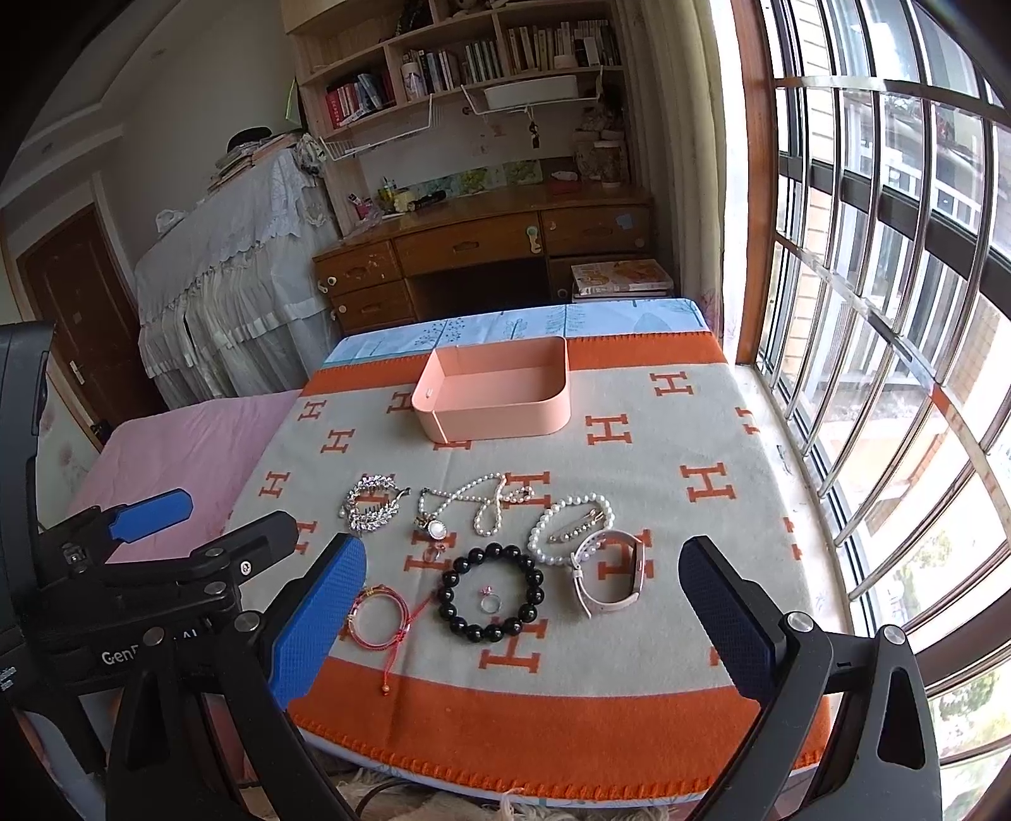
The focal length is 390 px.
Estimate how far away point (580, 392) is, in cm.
48.4
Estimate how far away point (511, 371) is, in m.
0.534
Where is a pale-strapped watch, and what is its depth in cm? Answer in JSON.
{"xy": [598, 537], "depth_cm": 32.5}
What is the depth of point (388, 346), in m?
0.687
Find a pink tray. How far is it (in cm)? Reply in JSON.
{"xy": [496, 389], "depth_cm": 51.5}
